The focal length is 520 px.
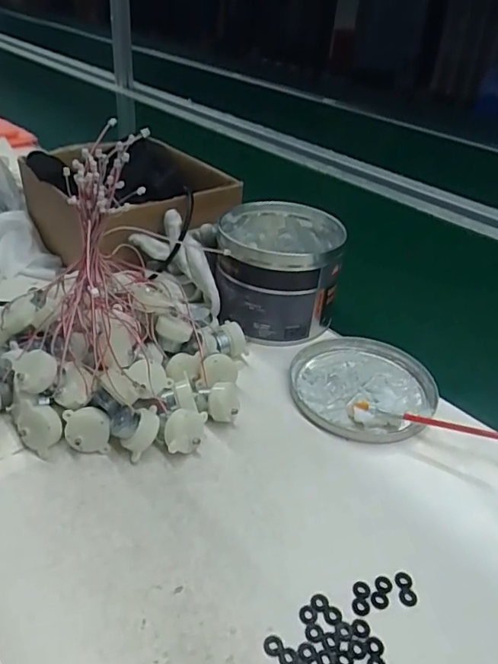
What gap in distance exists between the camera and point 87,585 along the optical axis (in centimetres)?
31.2

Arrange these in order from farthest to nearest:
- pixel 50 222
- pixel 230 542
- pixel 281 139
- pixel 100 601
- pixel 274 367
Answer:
pixel 281 139, pixel 50 222, pixel 274 367, pixel 230 542, pixel 100 601

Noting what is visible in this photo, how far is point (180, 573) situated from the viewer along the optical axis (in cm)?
32.1

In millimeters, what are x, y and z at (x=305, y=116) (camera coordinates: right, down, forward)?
(178, -676, 1623)

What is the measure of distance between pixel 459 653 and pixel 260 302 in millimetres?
314

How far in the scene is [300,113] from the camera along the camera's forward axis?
161.5 centimetres

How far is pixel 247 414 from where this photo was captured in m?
0.437

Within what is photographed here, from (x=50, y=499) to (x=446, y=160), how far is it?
1596 millimetres

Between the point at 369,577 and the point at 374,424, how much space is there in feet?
0.431

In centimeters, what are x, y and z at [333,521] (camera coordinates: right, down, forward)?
(6.0, 13.3, 36.2)

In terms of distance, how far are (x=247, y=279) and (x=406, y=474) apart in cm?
22.3

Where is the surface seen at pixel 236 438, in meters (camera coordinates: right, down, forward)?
(-0.010, 0.086, 0.414)

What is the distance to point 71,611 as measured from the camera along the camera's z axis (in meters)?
0.297

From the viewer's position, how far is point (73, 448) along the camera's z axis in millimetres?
383

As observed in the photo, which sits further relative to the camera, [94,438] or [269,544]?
[94,438]

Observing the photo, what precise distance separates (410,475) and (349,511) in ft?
0.208

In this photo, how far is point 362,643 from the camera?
292mm

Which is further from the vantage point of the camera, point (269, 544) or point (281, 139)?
point (281, 139)

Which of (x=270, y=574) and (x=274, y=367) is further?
(x=274, y=367)

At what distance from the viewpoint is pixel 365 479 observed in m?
0.394

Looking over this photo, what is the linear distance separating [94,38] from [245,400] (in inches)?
94.03

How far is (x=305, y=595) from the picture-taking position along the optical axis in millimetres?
312

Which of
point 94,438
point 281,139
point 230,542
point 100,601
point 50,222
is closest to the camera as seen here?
point 100,601
